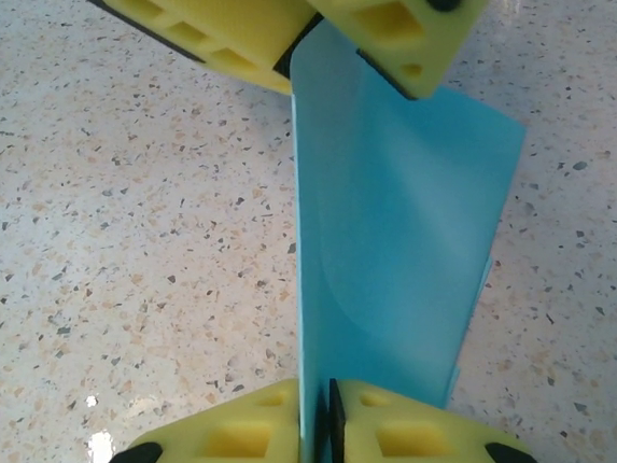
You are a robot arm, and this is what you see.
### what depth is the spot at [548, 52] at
I'd estimate 18.2 cm.

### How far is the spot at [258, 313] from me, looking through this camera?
I'd estimate 12.6 cm.

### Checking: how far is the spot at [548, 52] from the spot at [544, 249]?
It comes to 10.3 cm.

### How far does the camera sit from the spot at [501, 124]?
15.9 cm or so.

